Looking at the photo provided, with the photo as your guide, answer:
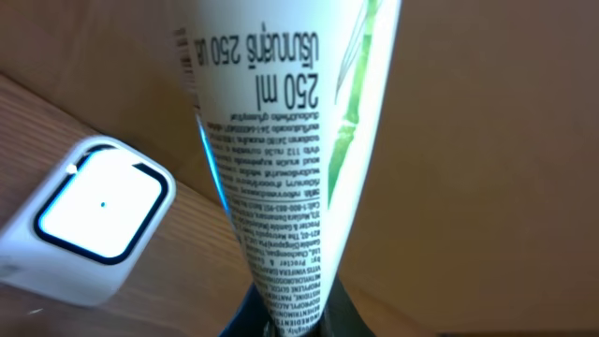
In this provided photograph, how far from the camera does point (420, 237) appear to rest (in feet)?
1.322

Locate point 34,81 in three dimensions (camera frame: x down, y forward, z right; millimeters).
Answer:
(-87, 306, -267)

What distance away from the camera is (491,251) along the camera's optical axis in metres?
0.405

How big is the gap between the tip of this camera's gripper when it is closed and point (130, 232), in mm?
209

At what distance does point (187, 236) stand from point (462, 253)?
36.6 centimetres

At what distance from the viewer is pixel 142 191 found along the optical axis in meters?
0.259

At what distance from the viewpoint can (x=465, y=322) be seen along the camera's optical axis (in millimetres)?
579

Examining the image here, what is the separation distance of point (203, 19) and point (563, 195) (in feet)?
1.279

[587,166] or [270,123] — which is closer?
[270,123]

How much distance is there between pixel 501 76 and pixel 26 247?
0.368m

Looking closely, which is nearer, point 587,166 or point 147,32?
point 147,32

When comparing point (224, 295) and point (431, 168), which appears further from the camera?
point (224, 295)

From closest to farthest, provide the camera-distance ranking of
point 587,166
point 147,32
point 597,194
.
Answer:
point 147,32 < point 587,166 < point 597,194

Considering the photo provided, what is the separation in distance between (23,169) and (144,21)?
17.9 cm

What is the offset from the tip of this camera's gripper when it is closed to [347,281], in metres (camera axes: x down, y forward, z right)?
(0.159, 0.422, 0.087)

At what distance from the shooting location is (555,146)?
26.7cm

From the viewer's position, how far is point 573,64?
21.4 cm

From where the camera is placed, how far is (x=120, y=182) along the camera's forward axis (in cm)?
25.0

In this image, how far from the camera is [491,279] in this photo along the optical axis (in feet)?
1.499

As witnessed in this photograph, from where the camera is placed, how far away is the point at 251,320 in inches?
2.37

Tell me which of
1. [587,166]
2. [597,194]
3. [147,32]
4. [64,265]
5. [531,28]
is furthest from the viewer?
[597,194]

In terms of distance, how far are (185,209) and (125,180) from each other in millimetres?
125

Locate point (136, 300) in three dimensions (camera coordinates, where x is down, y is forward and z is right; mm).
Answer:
(132, 296, -158)

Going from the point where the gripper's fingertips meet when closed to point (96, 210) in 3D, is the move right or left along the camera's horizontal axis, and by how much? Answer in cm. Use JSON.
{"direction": "left", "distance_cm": 15.8}

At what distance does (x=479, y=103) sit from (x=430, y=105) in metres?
0.038

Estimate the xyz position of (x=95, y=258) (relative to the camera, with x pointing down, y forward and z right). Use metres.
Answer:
(0.071, 0.234, -0.156)

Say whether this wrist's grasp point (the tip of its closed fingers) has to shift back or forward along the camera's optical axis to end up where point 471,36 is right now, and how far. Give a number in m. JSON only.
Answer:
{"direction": "forward", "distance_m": 0.116}
